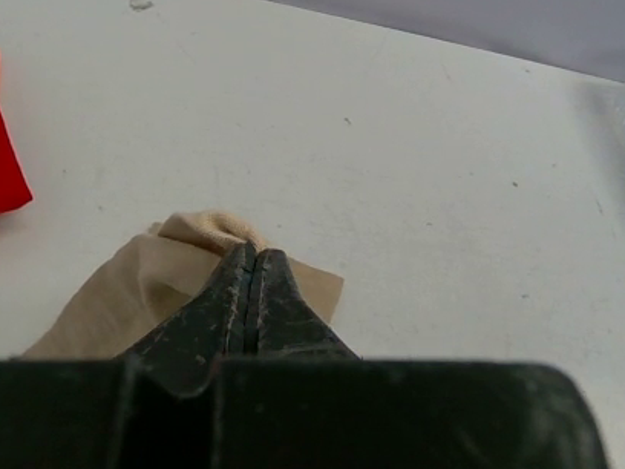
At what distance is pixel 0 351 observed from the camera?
0.44 metres

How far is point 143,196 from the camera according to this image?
21.10 inches

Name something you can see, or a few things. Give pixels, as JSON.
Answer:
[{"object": "tan t-shirt", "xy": [147, 281]}]

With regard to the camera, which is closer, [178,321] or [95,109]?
[178,321]

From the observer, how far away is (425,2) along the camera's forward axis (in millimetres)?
738

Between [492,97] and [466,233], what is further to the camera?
[492,97]

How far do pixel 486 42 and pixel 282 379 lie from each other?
33.17 inches

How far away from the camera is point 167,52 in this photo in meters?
0.63

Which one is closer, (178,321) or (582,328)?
(178,321)

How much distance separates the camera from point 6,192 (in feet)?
1.46

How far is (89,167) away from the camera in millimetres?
533

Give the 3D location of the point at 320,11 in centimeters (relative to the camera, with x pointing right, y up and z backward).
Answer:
(1.1, 28.1, -74.3)

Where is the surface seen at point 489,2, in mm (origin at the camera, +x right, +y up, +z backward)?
(221, 290, -742)

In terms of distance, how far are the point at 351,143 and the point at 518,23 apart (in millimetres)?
313

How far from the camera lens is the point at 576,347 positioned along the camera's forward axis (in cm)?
61.0

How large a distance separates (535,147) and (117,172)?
0.49 m

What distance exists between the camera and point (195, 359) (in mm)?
81

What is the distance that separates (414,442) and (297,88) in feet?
2.13
